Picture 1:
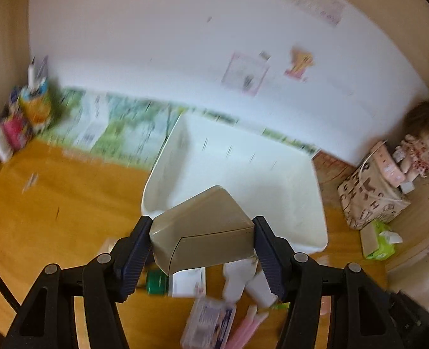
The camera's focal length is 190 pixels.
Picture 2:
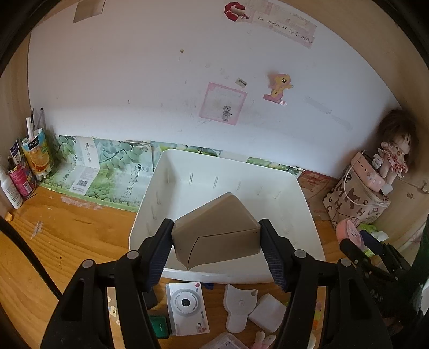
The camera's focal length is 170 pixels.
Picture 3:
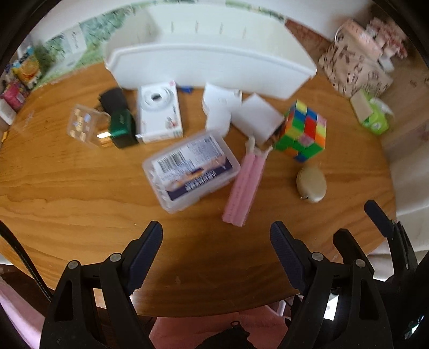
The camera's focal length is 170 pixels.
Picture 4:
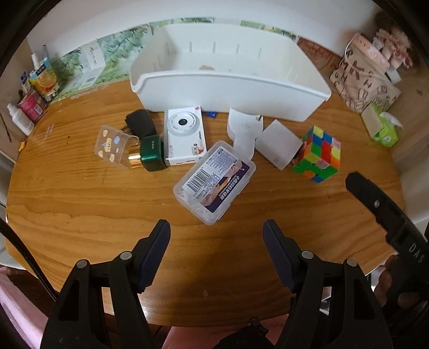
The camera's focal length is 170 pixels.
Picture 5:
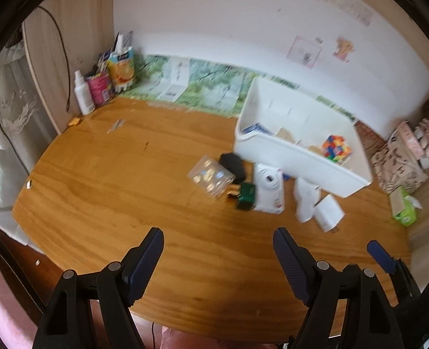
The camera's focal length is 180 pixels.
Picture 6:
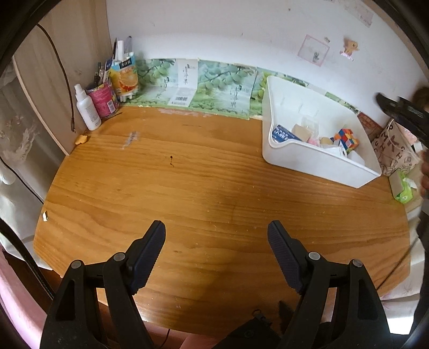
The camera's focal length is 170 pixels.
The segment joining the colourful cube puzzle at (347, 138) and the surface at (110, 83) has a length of 62.3cm.
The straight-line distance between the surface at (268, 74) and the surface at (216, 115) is 18.6cm.
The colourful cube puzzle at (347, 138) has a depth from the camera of 32.2cm.
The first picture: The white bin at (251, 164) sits 47.1cm from the camera.
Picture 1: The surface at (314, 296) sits 5.1cm from the camera.
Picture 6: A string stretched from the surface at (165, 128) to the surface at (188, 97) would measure 13.2cm.
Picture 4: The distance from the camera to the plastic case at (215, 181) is 17.9cm.
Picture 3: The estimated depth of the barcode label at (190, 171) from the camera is 15.7cm.
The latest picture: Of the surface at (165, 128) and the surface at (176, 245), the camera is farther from the surface at (165, 128).
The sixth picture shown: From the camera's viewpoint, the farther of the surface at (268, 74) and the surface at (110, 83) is the surface at (268, 74).
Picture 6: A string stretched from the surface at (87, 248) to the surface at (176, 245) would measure 16.4cm.
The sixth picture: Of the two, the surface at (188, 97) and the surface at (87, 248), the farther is the surface at (188, 97).
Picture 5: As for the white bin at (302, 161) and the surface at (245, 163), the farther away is the surface at (245, 163).
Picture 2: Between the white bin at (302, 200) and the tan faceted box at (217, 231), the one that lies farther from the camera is the white bin.
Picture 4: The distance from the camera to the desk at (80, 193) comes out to 19.3cm.
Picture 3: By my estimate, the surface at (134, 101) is 20.6cm from the camera.
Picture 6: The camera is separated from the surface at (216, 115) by 37.6cm.
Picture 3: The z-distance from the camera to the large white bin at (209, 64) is 17.7cm.
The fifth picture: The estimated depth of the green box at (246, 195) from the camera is 26.0cm.
